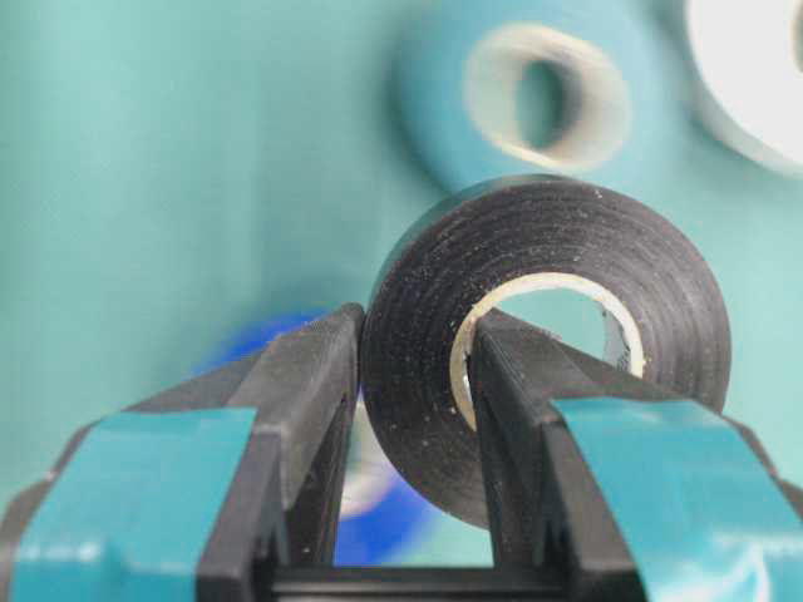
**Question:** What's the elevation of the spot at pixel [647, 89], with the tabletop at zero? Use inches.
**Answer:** 0.7 inches

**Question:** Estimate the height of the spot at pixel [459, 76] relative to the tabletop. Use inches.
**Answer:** 0.6 inches

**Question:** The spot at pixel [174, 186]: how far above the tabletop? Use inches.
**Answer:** 0.0 inches

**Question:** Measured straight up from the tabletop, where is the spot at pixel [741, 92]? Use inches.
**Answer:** 0.7 inches

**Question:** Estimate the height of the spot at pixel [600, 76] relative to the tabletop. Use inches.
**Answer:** 0.7 inches

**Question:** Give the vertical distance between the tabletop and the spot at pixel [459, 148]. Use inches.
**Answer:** 0.7 inches

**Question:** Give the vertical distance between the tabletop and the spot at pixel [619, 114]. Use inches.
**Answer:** 0.7 inches

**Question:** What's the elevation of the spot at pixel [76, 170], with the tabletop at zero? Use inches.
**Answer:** 0.0 inches

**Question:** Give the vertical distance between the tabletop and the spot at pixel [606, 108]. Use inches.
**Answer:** 0.7 inches

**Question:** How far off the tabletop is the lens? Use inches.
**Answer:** 9.3 inches

